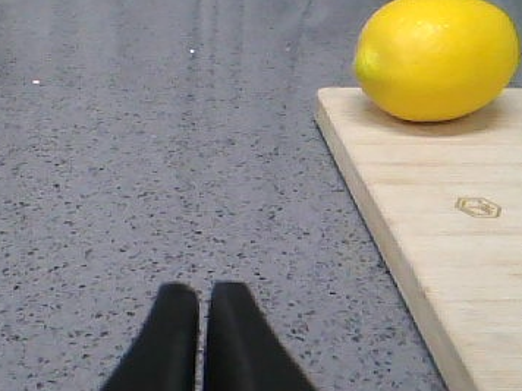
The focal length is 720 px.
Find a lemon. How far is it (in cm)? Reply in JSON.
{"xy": [439, 54], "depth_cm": 33.5}
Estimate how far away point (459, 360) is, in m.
0.211
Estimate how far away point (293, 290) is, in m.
0.268
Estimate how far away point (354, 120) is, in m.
0.369
